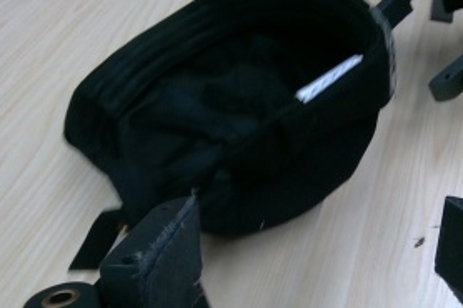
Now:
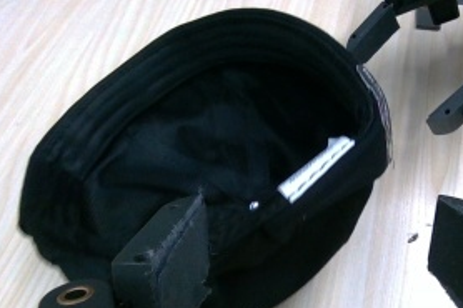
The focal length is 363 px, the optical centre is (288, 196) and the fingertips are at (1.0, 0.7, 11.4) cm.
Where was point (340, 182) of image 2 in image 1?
[346, 97]
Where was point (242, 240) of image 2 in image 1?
[258, 138]
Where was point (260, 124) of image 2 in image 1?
[280, 84]
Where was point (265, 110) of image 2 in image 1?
[285, 72]
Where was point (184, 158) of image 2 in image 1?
[208, 109]
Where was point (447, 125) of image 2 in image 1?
[447, 90]
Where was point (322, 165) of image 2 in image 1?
[333, 74]
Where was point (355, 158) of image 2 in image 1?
[361, 72]
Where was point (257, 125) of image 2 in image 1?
[276, 86]
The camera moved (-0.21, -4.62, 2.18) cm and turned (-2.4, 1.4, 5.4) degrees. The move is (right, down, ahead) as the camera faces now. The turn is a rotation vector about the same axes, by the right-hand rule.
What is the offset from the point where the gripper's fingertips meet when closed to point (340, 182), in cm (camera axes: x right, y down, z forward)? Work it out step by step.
Match in image 1: (346, 97)
Lens distortion: small
Corrected for the turn = (346, 97) rotated by (2.4, -1.4, -5.4) degrees = (327, 76)
Disparity in y = 76 − 182 = -106 px
Pixels from centre = 76 − 196 = -120 px
Depth = (focal length × move down − pixels from centre × move ahead) ÷ disparity = (363 × (-4.62) − (-120) × 2.18) ÷ (-106) = (-1677.06 − (-261.6)) ÷ (-106) = -1415.46 ÷ (-106) = 13.4 cm
Right of the camera = (x − centre x) × depth ÷ focal length = (340 − 288) × 13.4 ÷ 363 = 1.9 cm
Down from the camera = (y − centre y) × depth ÷ focal length = (182 − 196) × 13.4 ÷ 363 = -0.5 cm
From the fingertips = (right, down, depth) − fingertips = (1.9, -0.5, 13.4) − (1.0, 0.7, 11.4) = (0.9, -1.2, 2.0) cm
Is that point where the fingertips would close? no
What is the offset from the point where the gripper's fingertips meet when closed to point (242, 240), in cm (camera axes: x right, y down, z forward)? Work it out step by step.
Match in image 1: (258, 138)
Lens distortion: small
Corrected for the turn = (258, 138) rotated by (2.4, -1.4, -5.4) degrees = (243, 126)
Disparity in y = 126 − 240 = -114 px
Pixels from centre = 126 − 196 = -70 px
Depth = (focal length × move down − pixels from centre × move ahead) ÷ disparity = (363 × (-4.62) − (-70) × 2.18) ÷ (-114) = (-1677.06 − (-152.6)) ÷ (-114) = -1524.46 ÷ (-114) = 13.4 cm
Right of the camera = (x − centre x) × depth ÷ focal length = (242 − 288) × 13.4 ÷ 363 = -1.7 cm
Down from the camera = (y − centre y) × depth ÷ focal length = (240 − 196) × 13.4 ÷ 363 = 1.6 cm
From the fingertips = (right, down, depth) − fingertips = (-1.7, 1.6, 13.4) − (1.0, 0.7, 11.4) = (-2.7, 0.9, 2.0) cm
Is that point where the fingertips would close? no
